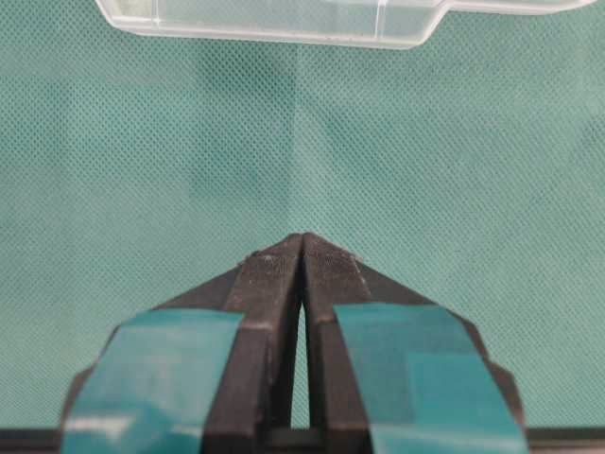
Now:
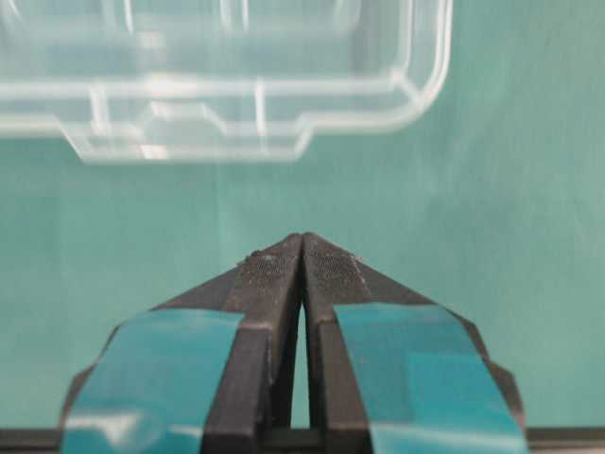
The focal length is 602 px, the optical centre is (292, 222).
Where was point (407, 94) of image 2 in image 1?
out of view
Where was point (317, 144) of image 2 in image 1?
[446, 29]
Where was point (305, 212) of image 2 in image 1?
[417, 126]
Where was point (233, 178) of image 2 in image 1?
[323, 71]
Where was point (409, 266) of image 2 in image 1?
[547, 209]
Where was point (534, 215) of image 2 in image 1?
out of view
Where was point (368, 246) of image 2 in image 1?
[495, 179]
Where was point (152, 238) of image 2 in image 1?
[202, 151]
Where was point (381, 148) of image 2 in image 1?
[535, 41]
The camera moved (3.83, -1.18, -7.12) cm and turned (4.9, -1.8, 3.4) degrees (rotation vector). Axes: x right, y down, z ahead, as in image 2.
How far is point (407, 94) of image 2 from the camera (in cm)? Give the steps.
Same point in image 1: out of view, so can't triangulate
Depth ≈ 24.6 cm
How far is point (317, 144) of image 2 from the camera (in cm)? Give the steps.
Same point in image 1: (446, 29)
Lens distortion: small
Corrected for the turn = (446, 29) rotated by (-4.9, 1.8, -3.4) degrees = (452, 74)
Shift in x = 452 - 317 = 135 px
Pixels from centre = 452 - 292 = 160 px
Depth = (focal length * move right - pixels from centre * move ahead) / shift = (602 * 3.83 - 160 * (-7.12)) / 135 = (2305.66 - (-1139.2)) / 135 = 3444.86 / 135 = 25.5 cm
